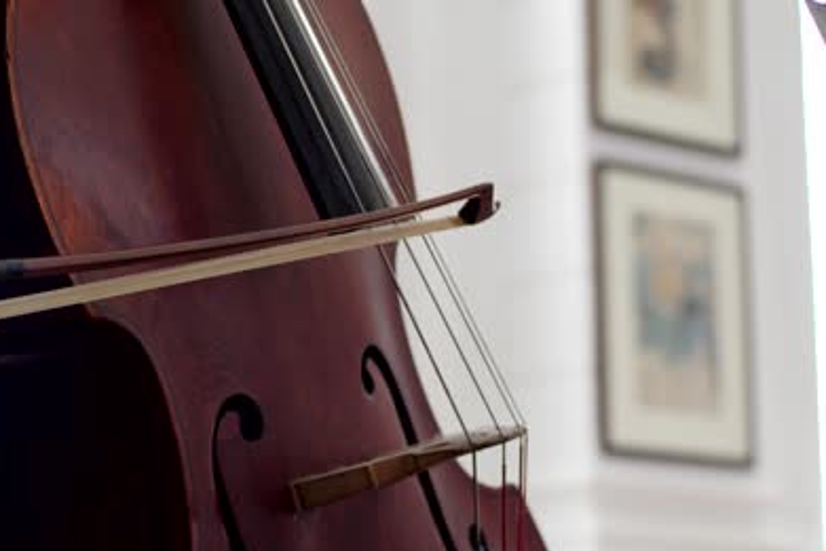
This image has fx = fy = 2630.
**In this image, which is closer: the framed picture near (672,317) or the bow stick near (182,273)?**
The bow stick is closest.

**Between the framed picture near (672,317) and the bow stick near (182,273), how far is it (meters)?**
It comes to 1.850 meters.

